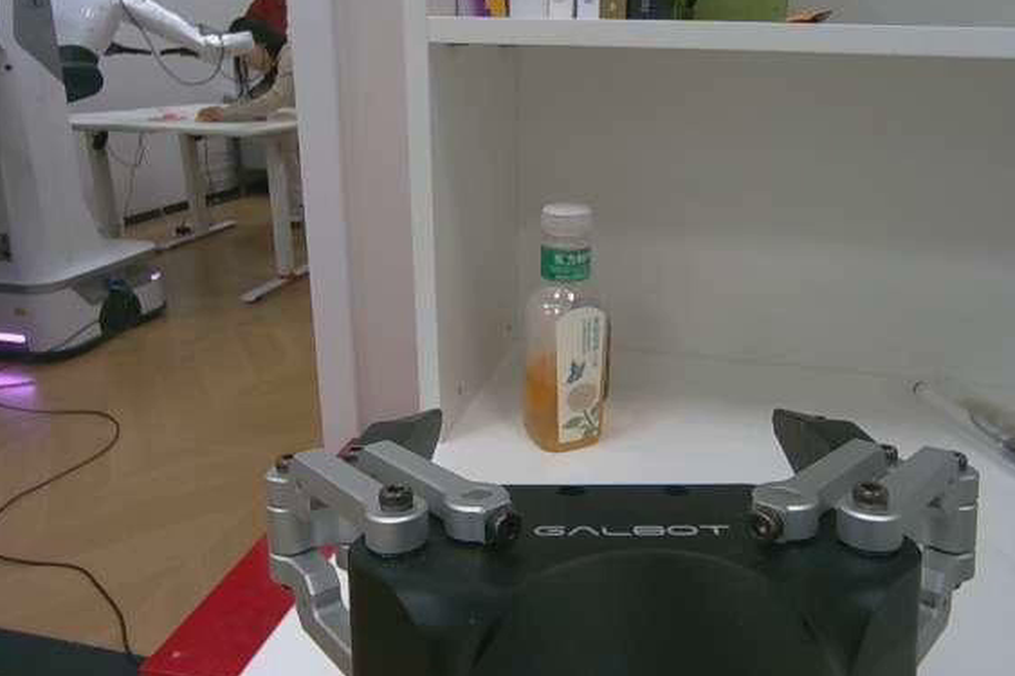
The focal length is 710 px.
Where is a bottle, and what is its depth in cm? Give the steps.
Location: (566, 323)
Edges: (564, 449), (569, 204)
Apparent span = sqrt((569 - 564)^2 + (449 - 204)^2) = 245 px
Real span ≈ 20.5 cm
Distance = focal length * real span / apparent span = 710 * 20.5 / 245 = 59.4 cm
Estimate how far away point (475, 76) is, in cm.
61.5
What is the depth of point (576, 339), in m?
0.567
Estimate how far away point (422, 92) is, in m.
0.518
